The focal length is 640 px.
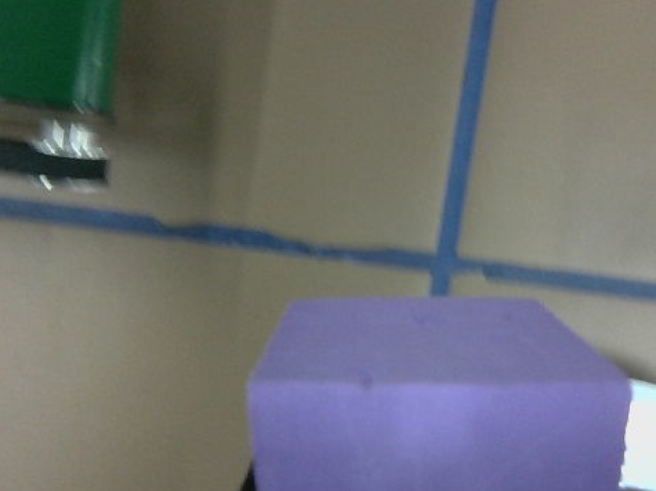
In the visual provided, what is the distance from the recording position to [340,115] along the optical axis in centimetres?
28.6

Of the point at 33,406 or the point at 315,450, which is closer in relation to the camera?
the point at 315,450

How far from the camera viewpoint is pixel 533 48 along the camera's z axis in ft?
0.925

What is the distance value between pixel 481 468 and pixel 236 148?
0.701ft

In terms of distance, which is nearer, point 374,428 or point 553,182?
point 374,428

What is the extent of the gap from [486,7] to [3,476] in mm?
313

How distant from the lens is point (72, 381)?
12.07 inches

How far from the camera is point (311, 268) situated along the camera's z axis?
29.8 centimetres

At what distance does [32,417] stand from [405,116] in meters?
0.222

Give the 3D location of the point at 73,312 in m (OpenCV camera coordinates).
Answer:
(-0.116, 0.030, 0.301)

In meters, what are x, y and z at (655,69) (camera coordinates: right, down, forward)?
(0.151, -0.081, 0.283)

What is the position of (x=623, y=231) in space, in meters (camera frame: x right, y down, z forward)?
(0.140, -0.007, 0.295)

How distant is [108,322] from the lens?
0.990ft

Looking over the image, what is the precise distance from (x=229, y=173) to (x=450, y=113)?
10.4 cm

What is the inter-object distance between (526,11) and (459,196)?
0.291 ft

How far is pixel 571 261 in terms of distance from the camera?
298 millimetres

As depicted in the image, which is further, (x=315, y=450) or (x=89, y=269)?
(x=89, y=269)

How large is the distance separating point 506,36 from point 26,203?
22.8 cm

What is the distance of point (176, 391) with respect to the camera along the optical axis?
308 millimetres

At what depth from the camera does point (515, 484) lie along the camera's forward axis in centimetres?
10.2

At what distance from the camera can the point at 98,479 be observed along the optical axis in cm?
31.5
